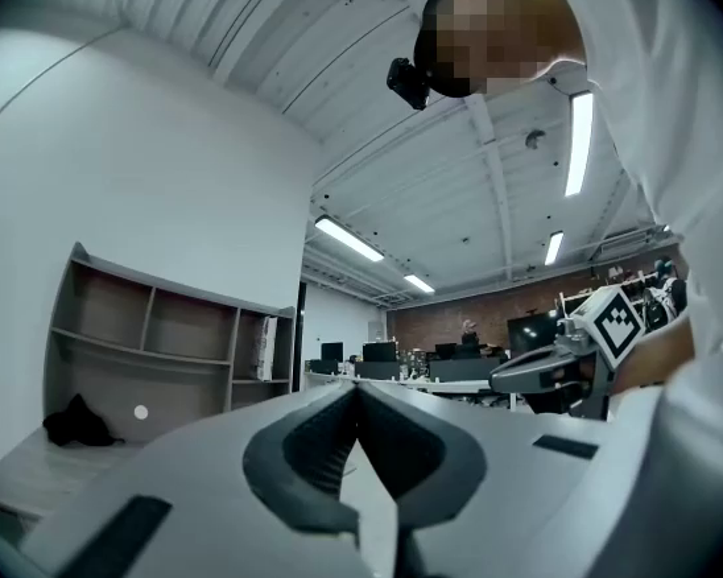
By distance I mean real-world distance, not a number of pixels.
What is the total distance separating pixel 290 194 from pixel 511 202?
2.90 metres

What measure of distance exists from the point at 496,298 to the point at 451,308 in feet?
4.01

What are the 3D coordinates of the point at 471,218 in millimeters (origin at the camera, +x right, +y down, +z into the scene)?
(1686, -1063, 2726)

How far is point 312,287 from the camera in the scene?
4.65m

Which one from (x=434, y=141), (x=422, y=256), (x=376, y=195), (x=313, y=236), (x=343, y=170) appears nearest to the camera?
(x=434, y=141)

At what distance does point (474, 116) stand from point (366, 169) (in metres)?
1.18

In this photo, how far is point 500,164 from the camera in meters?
1.56

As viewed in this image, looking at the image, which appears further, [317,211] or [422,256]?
[422,256]

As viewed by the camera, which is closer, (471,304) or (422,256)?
(422,256)

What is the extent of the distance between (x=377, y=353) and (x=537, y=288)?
4447mm

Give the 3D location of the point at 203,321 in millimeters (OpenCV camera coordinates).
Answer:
(-636, 137, 672)

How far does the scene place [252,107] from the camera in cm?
101.6

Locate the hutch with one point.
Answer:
(157, 345)

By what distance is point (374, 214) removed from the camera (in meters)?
2.70

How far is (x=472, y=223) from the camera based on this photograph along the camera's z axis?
2.84 meters

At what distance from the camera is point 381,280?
4.96m

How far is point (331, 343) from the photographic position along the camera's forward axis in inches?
152.07

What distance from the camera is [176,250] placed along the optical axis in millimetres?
618
